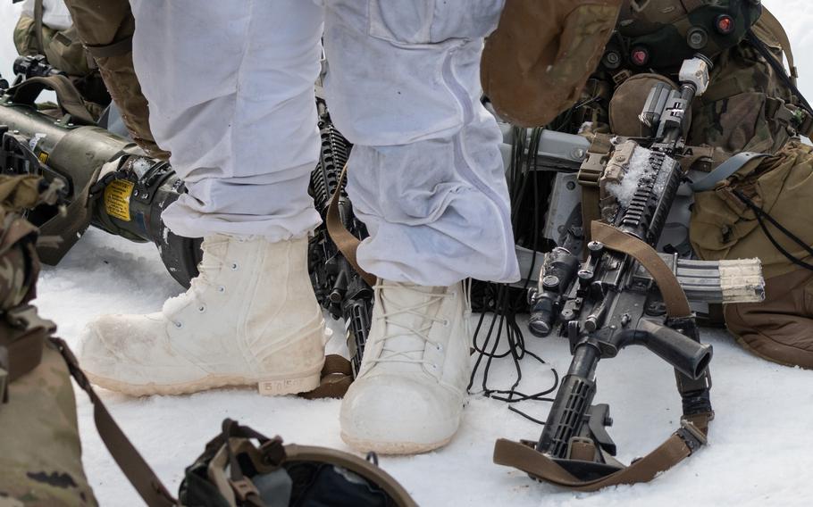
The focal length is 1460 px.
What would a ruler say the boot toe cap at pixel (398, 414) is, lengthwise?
0.15 m
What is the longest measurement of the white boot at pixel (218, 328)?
0.32 m
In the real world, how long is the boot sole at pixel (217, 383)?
0.31 m
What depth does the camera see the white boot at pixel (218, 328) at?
1.93 m
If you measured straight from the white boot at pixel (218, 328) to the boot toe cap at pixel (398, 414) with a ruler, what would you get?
0.29 m
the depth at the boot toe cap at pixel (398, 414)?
1.79 m
